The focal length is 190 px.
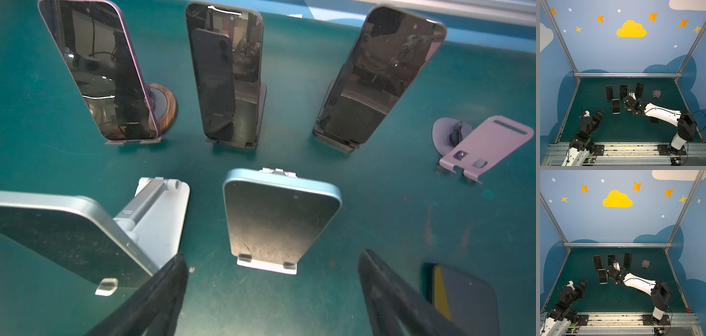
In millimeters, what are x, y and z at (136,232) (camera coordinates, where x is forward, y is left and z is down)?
(227, 157, 78)

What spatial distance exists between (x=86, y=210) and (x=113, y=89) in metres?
0.18

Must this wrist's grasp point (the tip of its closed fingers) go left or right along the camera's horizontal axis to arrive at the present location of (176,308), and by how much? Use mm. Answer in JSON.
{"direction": "left", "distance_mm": 43}

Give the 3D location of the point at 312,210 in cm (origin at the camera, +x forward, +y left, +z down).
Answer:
(11.8, -2.9, 2.8)

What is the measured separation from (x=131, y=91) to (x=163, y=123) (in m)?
0.06

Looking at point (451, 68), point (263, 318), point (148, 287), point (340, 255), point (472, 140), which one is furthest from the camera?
point (451, 68)

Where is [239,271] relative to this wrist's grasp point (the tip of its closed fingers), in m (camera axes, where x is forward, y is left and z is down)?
(0.129, 0.032, 0.070)

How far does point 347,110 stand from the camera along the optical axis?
0.810 ft

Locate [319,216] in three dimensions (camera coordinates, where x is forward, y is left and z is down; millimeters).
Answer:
(122, -35, 33)

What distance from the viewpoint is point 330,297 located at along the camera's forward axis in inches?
8.62

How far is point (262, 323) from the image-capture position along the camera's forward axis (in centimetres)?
20.6

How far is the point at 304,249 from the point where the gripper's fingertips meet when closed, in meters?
0.09

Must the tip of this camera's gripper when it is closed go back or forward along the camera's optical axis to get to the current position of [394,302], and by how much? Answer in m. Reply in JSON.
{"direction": "back", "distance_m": 0.021}

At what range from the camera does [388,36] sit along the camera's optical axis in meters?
0.18

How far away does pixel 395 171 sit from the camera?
28.4 centimetres

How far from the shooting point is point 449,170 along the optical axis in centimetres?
28.9

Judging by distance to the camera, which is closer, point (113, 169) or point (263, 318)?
point (263, 318)

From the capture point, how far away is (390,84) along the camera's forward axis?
0.684 feet

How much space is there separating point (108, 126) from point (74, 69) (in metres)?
0.07

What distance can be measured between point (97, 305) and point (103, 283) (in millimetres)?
42

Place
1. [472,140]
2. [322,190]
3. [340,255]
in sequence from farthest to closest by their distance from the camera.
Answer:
[472,140], [340,255], [322,190]

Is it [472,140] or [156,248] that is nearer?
[156,248]

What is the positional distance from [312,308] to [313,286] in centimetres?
2.1

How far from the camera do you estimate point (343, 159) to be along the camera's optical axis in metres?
0.29

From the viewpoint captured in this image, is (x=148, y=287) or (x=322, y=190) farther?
(x=322, y=190)

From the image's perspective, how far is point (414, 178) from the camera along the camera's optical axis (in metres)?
0.28

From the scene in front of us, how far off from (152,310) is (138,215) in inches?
5.55
